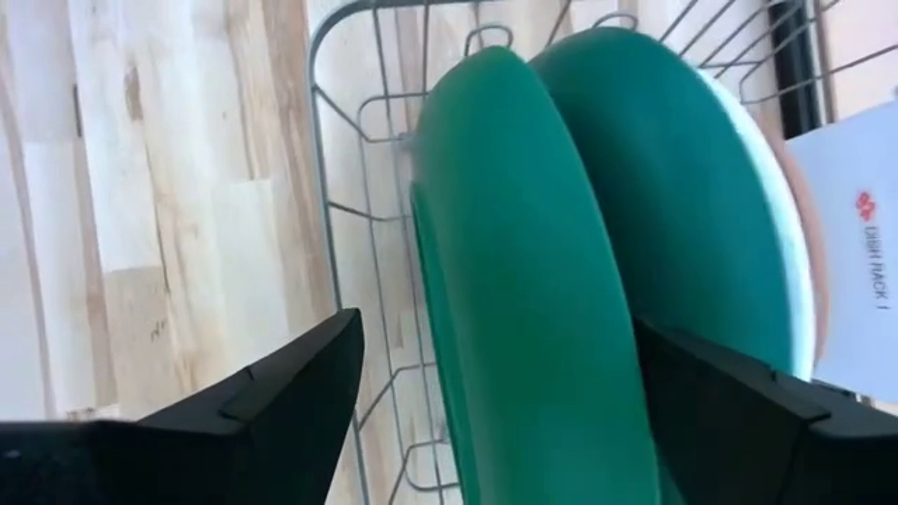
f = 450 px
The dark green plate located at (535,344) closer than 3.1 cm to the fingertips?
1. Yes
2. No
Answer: 1
